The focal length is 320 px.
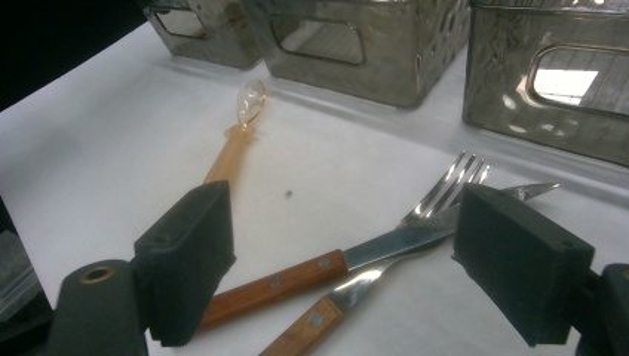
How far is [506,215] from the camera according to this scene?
76 mm

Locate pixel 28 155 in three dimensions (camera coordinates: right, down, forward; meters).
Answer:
(-0.297, -0.024, 0.334)

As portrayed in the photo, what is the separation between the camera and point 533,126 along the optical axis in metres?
0.17

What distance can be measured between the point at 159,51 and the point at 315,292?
39.2 centimetres

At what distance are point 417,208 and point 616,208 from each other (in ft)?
0.29

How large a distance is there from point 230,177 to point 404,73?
0.14 metres

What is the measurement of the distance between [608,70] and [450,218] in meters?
0.15

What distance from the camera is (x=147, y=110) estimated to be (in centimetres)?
32.9

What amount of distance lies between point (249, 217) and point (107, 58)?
0.39 meters

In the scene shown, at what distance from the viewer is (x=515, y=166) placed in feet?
0.58

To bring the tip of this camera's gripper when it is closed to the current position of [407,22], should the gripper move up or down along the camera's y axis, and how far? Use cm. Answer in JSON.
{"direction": "up", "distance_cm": 9.3}

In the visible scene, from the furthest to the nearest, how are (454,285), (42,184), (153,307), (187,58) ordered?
(187,58) → (42,184) → (454,285) → (153,307)

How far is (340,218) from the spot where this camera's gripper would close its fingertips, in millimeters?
78

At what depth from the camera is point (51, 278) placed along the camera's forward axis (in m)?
0.22

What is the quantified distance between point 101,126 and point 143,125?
5.7 cm

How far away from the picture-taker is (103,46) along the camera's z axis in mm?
524

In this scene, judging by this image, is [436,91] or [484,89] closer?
[484,89]

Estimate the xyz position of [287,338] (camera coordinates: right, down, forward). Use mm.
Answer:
(-12, 71, 141)

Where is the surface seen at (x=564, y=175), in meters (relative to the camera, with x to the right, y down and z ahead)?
(0.131, -0.001, 0.167)

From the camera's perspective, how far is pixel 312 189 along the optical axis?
0.682 feet

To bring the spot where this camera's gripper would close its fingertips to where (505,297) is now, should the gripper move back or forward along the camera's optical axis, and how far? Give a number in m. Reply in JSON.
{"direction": "back", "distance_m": 0.035}

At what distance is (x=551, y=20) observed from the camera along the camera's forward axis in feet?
0.44

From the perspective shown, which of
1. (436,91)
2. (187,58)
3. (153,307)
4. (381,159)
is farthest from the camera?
(187,58)

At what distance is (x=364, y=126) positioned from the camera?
231 mm

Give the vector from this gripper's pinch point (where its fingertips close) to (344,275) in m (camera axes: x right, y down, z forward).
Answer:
(0.006, 0.041, 0.046)

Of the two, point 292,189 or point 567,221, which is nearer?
point 567,221

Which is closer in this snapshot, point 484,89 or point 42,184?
point 484,89
